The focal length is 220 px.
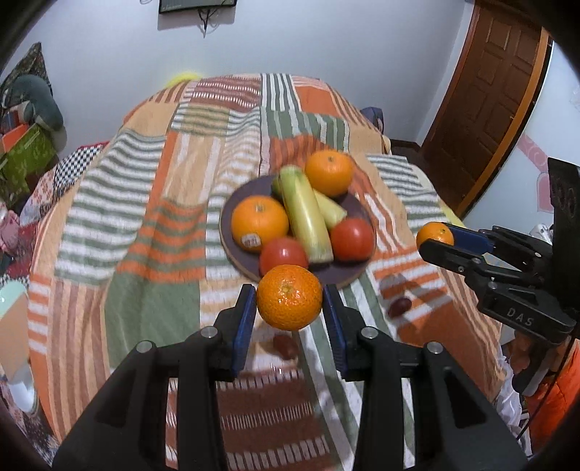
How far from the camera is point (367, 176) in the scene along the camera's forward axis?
1.196 feet

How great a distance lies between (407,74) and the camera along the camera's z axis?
127.3 centimetres

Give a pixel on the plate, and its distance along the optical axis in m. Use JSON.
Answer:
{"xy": [228, 236], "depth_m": 0.243}

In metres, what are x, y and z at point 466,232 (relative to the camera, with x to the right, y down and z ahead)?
(0.152, -0.001, 0.149)

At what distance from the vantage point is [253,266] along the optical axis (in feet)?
0.747

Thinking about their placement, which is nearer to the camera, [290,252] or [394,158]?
[290,252]

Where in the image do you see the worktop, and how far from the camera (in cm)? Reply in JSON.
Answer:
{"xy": [152, 232], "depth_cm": 22.5}

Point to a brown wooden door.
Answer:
[493, 90]

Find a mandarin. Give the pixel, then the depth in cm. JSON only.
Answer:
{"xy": [289, 296], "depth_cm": 10.7}

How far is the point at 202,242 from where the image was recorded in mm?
239

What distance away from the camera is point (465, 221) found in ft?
3.606

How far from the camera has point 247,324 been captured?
0.091 m

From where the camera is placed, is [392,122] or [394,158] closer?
[394,158]

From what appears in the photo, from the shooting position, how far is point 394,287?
0.772 feet

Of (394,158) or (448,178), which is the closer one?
(394,158)

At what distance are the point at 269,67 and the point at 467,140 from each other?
5.590 feet

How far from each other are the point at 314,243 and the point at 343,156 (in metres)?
0.140

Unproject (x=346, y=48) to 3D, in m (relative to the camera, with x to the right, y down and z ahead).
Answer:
(0.359, -1.205, 1.041)

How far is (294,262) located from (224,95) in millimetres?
467

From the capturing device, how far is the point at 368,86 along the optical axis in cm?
132.2

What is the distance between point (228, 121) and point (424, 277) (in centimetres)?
46.5
